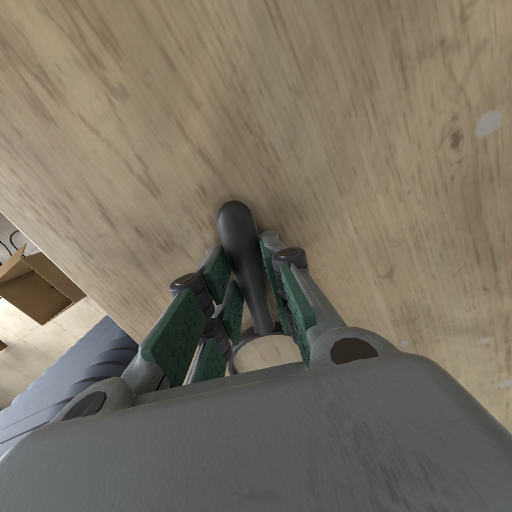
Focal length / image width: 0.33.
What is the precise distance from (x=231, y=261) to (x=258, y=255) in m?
0.02

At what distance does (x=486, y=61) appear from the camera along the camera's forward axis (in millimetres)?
107

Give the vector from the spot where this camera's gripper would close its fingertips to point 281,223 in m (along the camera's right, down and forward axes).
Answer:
(0.022, -0.041, 0.011)

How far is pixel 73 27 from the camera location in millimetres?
100

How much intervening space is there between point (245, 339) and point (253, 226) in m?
0.10

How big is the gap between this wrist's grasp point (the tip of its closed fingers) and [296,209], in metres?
0.06

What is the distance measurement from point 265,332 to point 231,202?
10.5cm

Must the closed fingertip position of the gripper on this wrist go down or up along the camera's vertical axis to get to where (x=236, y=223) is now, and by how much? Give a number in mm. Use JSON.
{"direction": "up", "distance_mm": 37}

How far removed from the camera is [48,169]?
12.4cm

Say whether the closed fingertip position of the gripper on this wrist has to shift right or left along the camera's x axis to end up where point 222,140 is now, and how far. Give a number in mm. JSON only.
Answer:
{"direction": "left", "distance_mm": 18}

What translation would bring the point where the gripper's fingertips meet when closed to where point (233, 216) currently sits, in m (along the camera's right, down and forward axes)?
(-0.010, -0.041, -0.013)

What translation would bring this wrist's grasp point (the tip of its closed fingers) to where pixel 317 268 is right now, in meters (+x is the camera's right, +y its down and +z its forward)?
(0.053, -0.007, 0.025)

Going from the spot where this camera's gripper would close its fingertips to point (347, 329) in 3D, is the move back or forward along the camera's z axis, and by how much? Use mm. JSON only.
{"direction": "back", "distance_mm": 87}

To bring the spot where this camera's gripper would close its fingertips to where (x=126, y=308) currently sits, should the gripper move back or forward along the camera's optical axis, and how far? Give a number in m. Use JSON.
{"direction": "forward", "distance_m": 0.037}

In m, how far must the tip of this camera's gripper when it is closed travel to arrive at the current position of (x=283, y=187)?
0.07

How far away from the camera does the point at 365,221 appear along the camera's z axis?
0.458 feet

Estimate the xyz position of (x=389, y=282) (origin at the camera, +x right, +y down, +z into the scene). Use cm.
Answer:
(11.1, 2.2, 15.9)

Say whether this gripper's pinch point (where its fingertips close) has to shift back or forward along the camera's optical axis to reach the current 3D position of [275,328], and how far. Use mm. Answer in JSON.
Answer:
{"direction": "forward", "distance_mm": 28}

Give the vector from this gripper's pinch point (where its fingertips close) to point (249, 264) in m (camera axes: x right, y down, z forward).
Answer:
(-0.001, -0.011, -0.001)

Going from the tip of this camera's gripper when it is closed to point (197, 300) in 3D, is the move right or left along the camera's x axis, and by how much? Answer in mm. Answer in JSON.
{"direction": "left", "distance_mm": 24}
